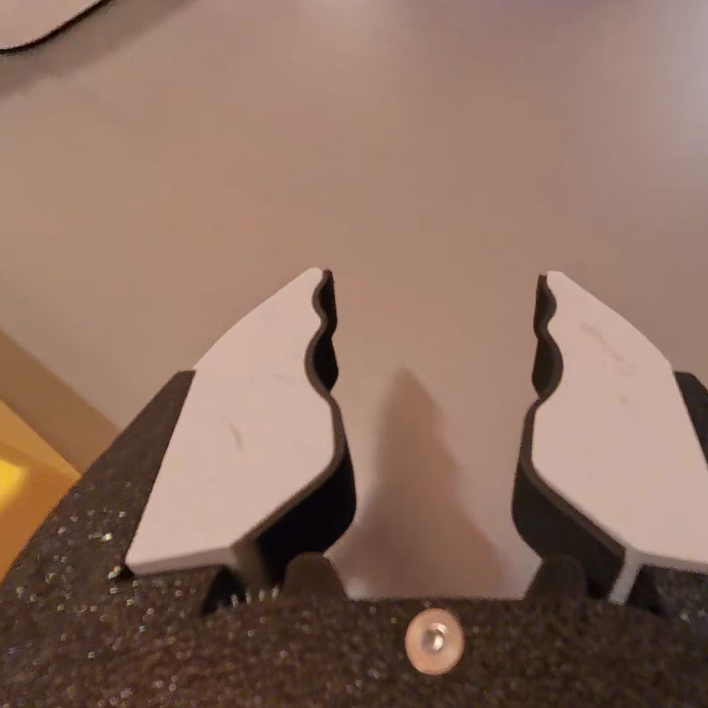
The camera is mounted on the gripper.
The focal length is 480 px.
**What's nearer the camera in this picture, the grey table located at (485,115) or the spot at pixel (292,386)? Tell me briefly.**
The spot at pixel (292,386) is in front.

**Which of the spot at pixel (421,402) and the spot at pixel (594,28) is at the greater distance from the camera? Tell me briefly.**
Looks like the spot at pixel (594,28).

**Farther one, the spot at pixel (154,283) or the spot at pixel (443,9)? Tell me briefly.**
The spot at pixel (443,9), it's more distant.

